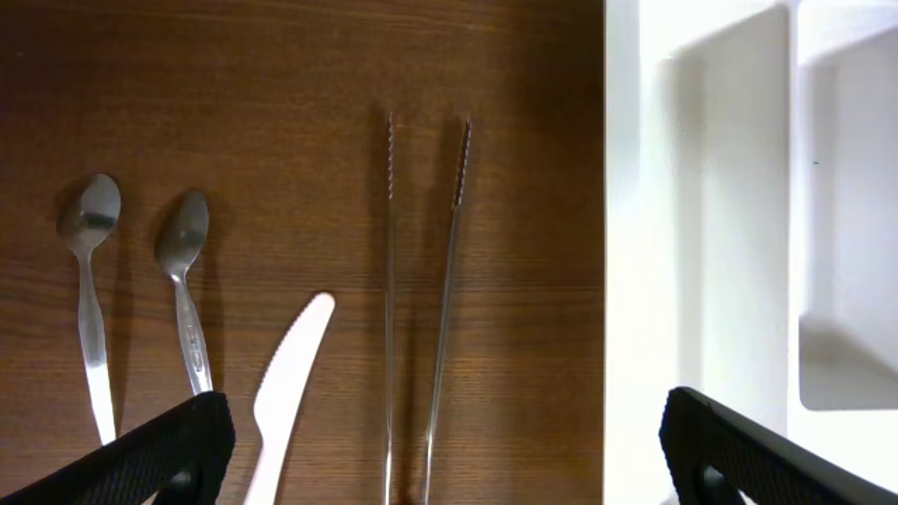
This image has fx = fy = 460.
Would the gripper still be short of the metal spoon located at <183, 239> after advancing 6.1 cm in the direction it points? yes
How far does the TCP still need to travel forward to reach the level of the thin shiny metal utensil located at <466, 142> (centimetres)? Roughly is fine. ~18 cm
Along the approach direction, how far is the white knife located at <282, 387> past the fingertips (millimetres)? ~111 mm
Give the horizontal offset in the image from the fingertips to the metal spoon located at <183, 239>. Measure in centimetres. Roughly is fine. 14 cm left
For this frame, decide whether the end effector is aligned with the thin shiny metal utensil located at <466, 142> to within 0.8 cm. no
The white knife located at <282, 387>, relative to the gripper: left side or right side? left
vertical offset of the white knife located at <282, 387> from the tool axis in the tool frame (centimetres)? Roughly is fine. 10 cm down
